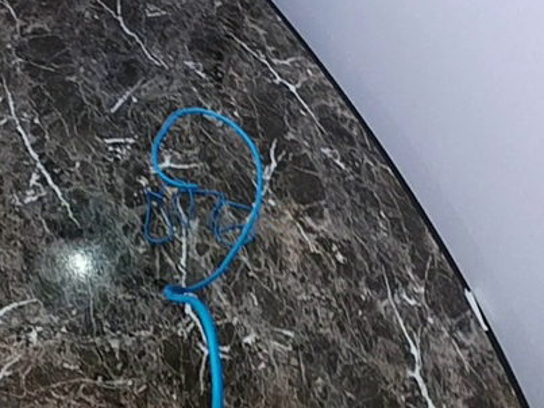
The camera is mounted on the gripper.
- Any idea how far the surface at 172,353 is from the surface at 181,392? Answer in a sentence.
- They're about 4.1 cm apart.
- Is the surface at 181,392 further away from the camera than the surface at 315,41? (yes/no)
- no
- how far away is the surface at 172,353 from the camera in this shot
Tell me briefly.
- Close to 42.7 cm.
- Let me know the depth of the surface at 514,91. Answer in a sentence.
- That's 52.6 cm.
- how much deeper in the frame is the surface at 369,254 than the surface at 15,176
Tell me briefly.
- 10.6 cm behind.
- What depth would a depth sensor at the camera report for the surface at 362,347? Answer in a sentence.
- It's 50.3 cm away.
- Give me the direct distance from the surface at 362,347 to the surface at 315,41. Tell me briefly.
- Estimated: 58.2 cm.
